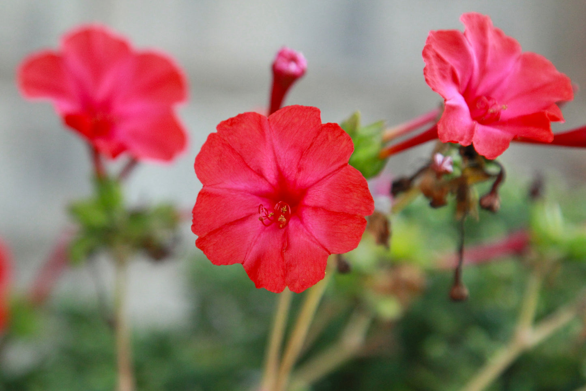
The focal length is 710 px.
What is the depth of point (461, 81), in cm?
9.3
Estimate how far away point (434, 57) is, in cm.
8.9
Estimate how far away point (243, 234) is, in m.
0.090
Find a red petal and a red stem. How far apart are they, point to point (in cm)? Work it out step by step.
Red petal: at (489, 53), depth ≈ 9.4 cm
Red stem: at (492, 250), depth ≈ 14.4 cm
Gap across the image ≈ 3.3 cm
Depth gap = 14.4 - 9.4 = 5.0 cm
Straight-line distance = √(gap across the image² + depth gap²) = √(3.3² + 5.0²) = 6.0 cm
